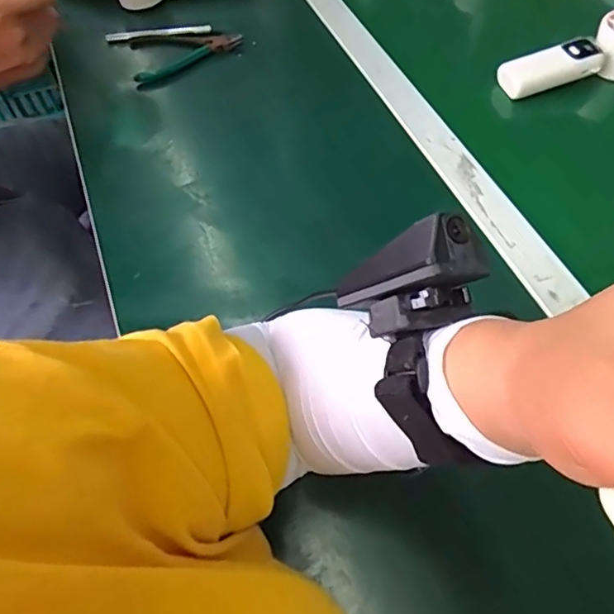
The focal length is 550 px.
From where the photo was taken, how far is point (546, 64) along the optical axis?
1.712 feet

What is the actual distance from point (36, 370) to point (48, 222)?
24.76 inches

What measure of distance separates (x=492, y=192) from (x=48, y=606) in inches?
17.03

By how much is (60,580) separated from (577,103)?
0.626 metres

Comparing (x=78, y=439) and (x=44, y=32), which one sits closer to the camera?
(x=78, y=439)

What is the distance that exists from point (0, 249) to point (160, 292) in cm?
38.2

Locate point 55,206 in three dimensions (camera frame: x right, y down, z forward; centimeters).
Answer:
(-35.7, -14.9, 80.4)

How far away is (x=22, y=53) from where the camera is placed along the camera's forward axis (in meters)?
0.472

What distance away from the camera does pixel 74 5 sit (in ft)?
2.128

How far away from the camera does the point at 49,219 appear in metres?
0.771

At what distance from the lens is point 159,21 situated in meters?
0.641

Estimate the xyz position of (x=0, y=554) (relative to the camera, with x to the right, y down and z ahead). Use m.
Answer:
(-0.089, 0.071, 0.179)

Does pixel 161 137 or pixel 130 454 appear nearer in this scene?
pixel 130 454

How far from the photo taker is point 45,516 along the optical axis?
0.190 m

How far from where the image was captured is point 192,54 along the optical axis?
0.577 meters

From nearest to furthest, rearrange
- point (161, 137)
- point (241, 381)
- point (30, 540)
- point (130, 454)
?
point (30, 540) → point (130, 454) → point (241, 381) → point (161, 137)

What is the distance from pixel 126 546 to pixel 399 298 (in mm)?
133

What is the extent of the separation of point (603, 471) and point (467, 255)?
0.354ft

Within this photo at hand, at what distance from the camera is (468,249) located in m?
0.214

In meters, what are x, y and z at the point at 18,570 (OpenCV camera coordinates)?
(-0.084, 0.076, 0.181)

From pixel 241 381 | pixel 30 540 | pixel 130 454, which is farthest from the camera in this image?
pixel 241 381

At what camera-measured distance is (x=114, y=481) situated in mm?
212

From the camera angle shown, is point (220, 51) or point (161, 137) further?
point (220, 51)
